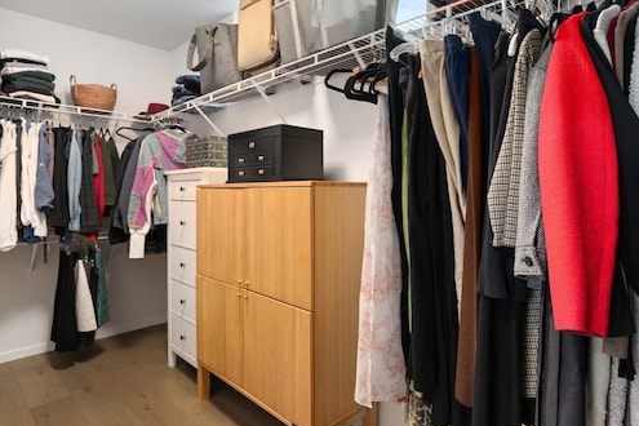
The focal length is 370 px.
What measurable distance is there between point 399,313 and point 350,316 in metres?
0.66

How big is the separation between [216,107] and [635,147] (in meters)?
2.77

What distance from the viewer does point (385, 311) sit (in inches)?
42.6

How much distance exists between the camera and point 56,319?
2.73m

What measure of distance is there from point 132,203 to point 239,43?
1376 millimetres

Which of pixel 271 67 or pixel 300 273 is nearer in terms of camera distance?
pixel 300 273

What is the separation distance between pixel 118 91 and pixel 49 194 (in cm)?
125

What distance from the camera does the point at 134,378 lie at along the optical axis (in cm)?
252

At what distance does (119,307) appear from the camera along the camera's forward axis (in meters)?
3.32

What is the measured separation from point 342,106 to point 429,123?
1118 millimetres

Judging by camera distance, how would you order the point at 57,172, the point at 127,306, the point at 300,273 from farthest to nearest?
the point at 127,306 > the point at 57,172 > the point at 300,273

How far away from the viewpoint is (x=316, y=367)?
1.59 m

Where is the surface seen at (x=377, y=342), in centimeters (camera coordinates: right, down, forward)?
(17, 37, 108)

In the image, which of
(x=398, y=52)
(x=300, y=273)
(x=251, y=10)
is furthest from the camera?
(x=251, y=10)

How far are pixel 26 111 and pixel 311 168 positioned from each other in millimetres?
2420

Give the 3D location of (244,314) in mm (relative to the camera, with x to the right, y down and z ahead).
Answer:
(-373, 503, 1885)

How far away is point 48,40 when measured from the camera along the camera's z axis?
288cm

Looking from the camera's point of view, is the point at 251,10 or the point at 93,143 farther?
the point at 93,143

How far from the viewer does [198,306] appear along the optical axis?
2245mm

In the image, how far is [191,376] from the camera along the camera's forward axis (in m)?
2.55

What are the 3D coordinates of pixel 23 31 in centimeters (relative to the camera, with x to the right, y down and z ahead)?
(-225, -139, 278)

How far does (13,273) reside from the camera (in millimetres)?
2864

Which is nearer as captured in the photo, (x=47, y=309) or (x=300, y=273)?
(x=300, y=273)
